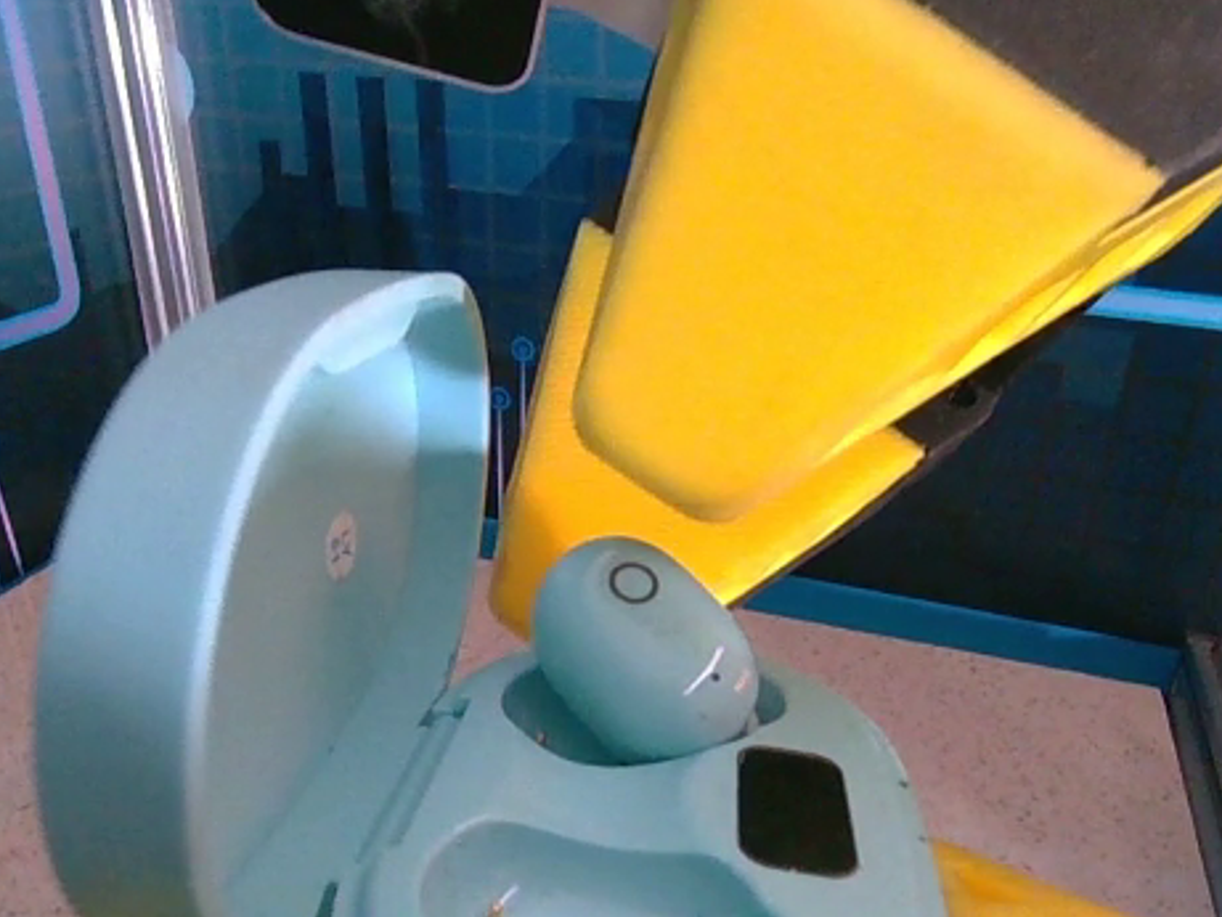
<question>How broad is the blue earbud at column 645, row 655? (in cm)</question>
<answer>The blue earbud at column 645, row 655: about 2.0 cm.</answer>
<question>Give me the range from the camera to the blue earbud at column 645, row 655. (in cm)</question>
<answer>The camera is 8.2 cm from the blue earbud at column 645, row 655.</answer>
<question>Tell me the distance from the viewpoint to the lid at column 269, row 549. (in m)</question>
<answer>0.068 m.</answer>
